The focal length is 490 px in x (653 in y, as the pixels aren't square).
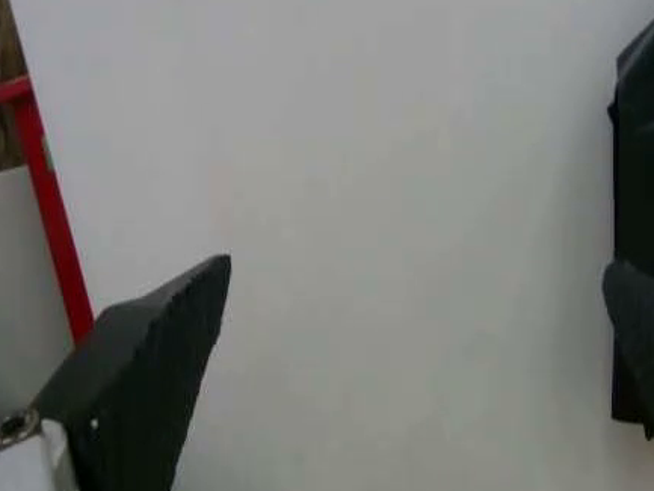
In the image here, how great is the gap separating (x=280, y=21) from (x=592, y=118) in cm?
32.0

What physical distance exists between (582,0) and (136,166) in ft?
1.581

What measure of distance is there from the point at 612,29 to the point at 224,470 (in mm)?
581

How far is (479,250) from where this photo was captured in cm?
51.3

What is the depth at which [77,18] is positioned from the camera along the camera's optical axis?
0.556 m

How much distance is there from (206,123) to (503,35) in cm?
31.6

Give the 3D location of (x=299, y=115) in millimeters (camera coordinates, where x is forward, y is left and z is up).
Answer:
(525, 25, 102)

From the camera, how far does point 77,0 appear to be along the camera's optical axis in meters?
0.551

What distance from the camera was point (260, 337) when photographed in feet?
1.930

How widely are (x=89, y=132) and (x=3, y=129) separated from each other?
48.3 centimetres

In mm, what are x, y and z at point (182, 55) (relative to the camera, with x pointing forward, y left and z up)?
(539, 149, 149)

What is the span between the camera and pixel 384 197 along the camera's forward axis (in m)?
0.523

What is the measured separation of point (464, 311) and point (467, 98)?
0.172 m

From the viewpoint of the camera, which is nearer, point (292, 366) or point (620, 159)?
point (620, 159)

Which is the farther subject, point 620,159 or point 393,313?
point 393,313

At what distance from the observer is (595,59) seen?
453 millimetres

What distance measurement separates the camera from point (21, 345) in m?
0.897

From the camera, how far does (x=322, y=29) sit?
0.502m

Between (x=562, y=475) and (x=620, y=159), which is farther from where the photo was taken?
(x=562, y=475)

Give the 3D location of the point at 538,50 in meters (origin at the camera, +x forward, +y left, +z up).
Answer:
(0.462, -0.207, 0.142)

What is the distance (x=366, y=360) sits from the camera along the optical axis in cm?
56.6
